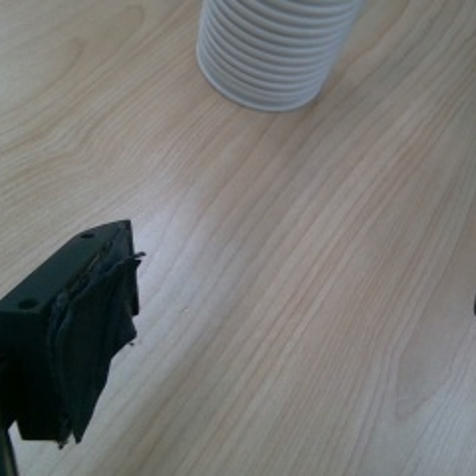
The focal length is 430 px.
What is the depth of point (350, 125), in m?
0.235
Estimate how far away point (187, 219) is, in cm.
18.7
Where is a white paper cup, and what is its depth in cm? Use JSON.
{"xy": [270, 42], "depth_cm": 18.8}
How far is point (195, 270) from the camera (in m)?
0.178
